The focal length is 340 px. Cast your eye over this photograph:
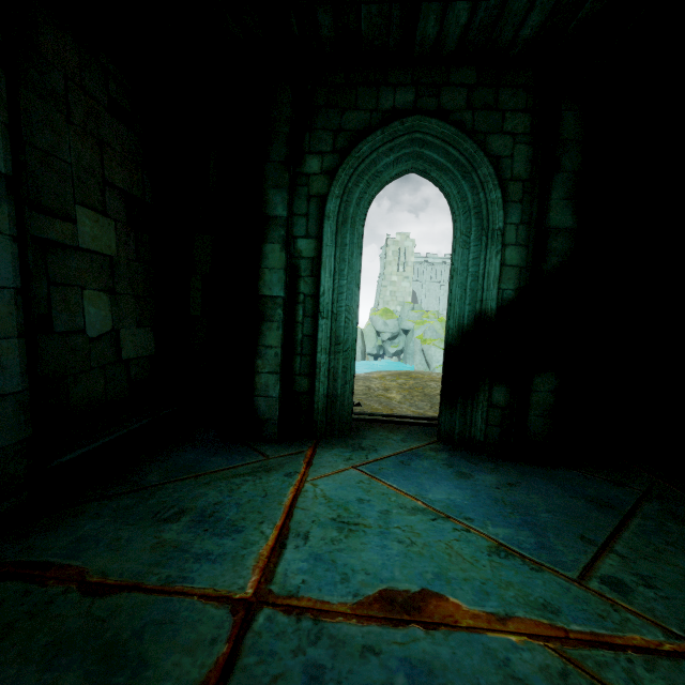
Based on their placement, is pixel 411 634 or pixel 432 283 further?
pixel 432 283

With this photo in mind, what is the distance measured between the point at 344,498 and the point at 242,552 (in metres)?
1.11

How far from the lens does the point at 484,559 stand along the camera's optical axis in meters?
2.56

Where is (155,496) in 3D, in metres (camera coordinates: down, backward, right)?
(1.41, -3.15, -1.72)

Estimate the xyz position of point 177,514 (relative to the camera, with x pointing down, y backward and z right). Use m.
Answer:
(1.45, -2.89, -1.40)

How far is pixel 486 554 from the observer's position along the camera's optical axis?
103 inches

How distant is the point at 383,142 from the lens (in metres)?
4.52

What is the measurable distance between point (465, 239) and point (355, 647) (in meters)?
4.51

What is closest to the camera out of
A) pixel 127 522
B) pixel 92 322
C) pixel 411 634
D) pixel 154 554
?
pixel 411 634

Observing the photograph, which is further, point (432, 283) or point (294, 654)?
point (432, 283)

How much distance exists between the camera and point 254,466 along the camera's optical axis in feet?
12.7

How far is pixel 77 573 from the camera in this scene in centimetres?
221

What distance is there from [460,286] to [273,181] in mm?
2893

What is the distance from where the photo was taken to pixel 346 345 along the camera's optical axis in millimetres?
4953

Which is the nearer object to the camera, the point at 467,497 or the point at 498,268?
the point at 467,497

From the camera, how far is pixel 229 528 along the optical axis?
275cm

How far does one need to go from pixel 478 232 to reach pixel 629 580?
12.6 ft

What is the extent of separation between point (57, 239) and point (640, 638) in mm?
5782

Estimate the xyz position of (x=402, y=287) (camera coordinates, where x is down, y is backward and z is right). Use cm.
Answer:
(-943, -5859, 1035)

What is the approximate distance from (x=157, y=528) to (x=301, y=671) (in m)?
1.62

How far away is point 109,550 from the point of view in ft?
7.96

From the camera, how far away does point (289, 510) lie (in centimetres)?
306

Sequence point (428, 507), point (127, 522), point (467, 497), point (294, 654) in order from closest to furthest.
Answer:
1. point (294, 654)
2. point (127, 522)
3. point (428, 507)
4. point (467, 497)
